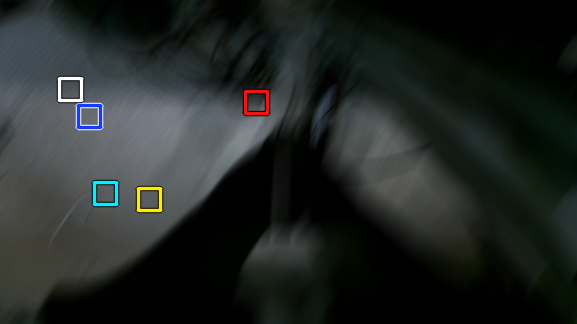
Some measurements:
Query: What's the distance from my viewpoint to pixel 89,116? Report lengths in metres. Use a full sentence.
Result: Pixel 89,116 is at a depth of 0.679 metres.
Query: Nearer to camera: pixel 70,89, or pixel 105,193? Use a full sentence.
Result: Of pixel 70,89 and pixel 105,193, the lower depth value goes to pixel 70,89.
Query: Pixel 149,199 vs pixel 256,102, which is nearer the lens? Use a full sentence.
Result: Of pixel 256,102 and pixel 149,199, the one nearer the lens is pixel 256,102.
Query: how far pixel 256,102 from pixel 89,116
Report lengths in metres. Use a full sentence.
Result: The actual distance between pixel 256,102 and pixel 89,116 is close to 0.466 metres.
